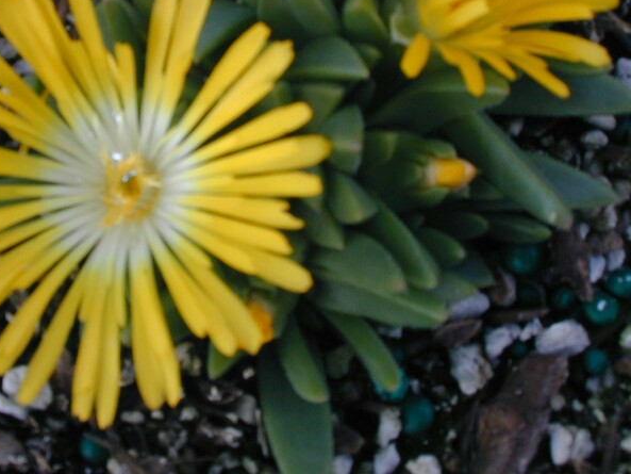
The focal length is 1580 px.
Operator: Depth reading at the green succulent leaf @ (437,99)?
(A) 14.4 cm (B) 10.2 cm (C) 7.3 cm (D) 5.2 cm
Robot: (A) 14.4 cm
Operator: I need the width of the green succulent leaf @ (437,99).
Robot: 0.5 cm
Operator: Report the depth value at the flower center.
(A) 14.4 cm (B) 44.7 cm (C) 78.9 cm (D) 25.4 cm
Robot: (A) 14.4 cm
